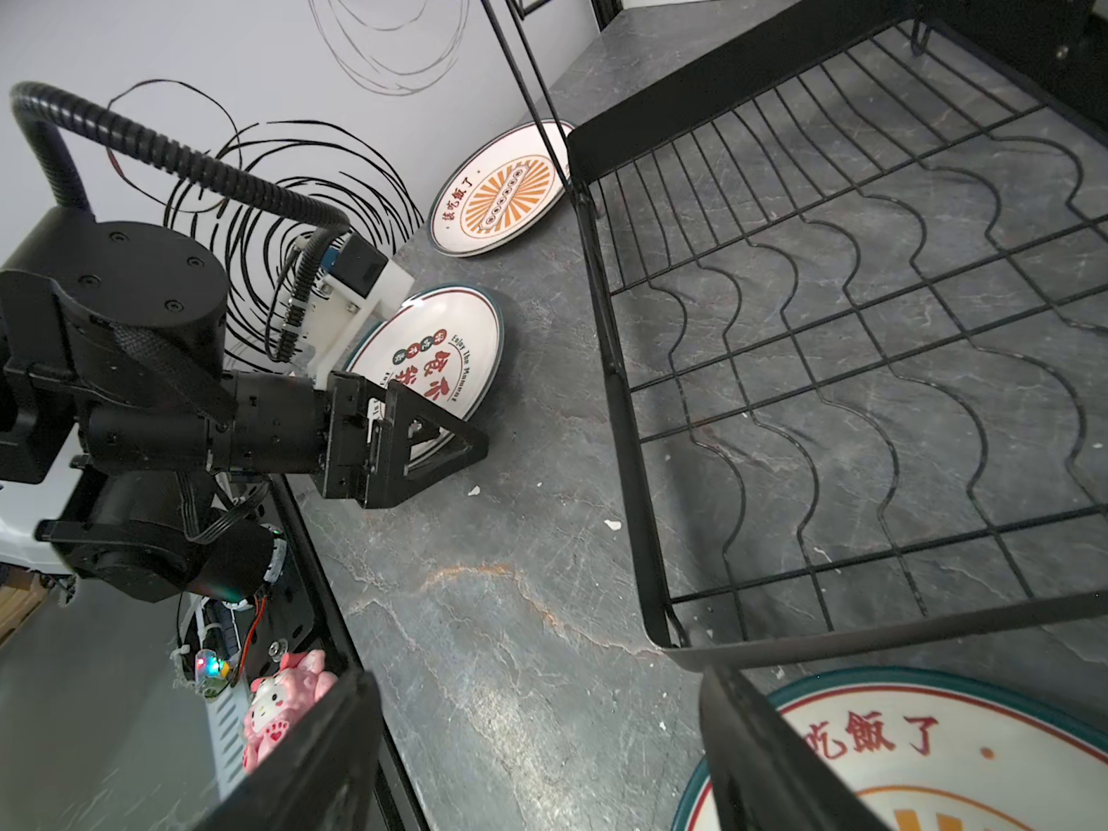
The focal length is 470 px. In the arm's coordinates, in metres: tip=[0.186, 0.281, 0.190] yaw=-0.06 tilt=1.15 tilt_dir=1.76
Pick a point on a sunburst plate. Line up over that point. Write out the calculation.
Sunburst plate: pixel (1011, 737)
Going straight down, the gripper lands at: (710, 740)
Offset right in the picture ≈ 0.111 m
Offset up in the picture ≈ -0.002 m
Picture right, in the arm's axes = (cos(yaw), sin(yaw)) = (cos(-0.06), sin(-0.06)) = (0.998, -0.060)
Picture up, in the arm's axes = (-sin(yaw), cos(yaw)) = (0.060, 0.998)
Move = offset right × picture right + offset up × picture up = 0.111 × (0.998, -0.060) + (-0.002) × (0.060, 0.998) = (0.111, -0.009) m
Target = tip + move = (0.186, 0.281) + (0.111, -0.009) = (0.297, 0.272) m
Length of the move = √(0.111² + (-0.009)²) = 0.111 m
Lined up before moving (within 0.02 m)? 0.111 ≥ 0.02, so no
